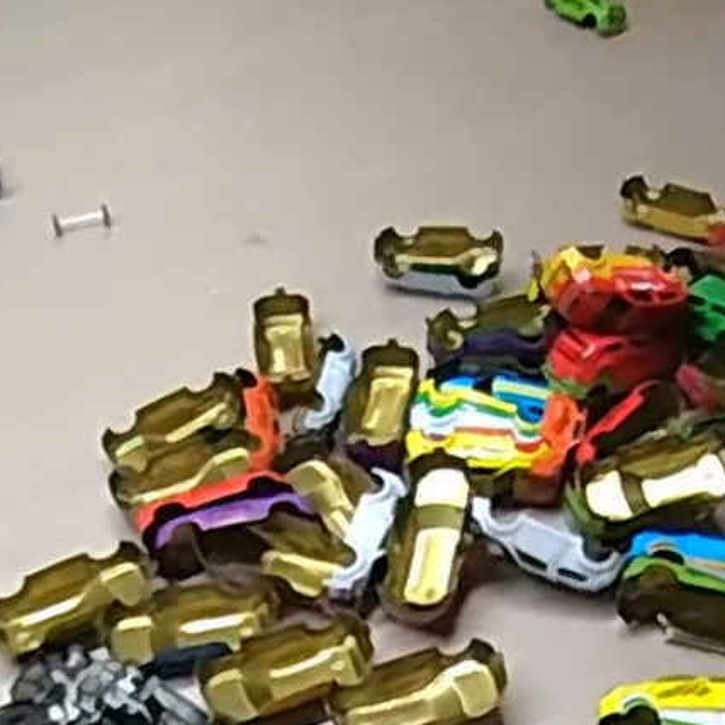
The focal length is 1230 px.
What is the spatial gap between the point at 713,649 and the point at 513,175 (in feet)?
1.12

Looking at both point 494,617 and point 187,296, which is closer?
point 494,617

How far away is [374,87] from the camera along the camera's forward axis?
2.629ft

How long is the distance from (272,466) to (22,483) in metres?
0.12

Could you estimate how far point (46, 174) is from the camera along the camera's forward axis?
70.4cm

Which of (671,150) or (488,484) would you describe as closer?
(488,484)

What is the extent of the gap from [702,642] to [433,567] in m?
0.11

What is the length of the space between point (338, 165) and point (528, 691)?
0.38 m

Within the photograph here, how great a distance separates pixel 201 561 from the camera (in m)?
0.49

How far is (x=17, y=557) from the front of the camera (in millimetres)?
495

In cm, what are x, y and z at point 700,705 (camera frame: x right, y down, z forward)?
(11.7, 11.8, 41.9)

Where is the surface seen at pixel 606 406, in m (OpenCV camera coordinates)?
(0.108, 0.019, 0.539)

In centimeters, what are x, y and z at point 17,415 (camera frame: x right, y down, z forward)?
(-16.4, 2.5, 59.2)

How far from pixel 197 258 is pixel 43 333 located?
91 millimetres

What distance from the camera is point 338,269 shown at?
64.3 centimetres

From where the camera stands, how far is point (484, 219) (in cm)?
68.3

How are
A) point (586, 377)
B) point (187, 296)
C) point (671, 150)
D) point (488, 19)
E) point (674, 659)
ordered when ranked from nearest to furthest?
point (674, 659) → point (586, 377) → point (187, 296) → point (671, 150) → point (488, 19)

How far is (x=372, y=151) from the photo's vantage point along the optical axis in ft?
2.47

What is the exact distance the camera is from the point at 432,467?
50.0cm

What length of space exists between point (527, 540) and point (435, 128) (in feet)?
1.23

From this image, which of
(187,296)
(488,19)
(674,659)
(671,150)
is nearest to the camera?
(674,659)

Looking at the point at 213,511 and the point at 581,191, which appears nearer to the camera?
the point at 213,511

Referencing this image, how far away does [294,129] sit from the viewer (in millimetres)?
752
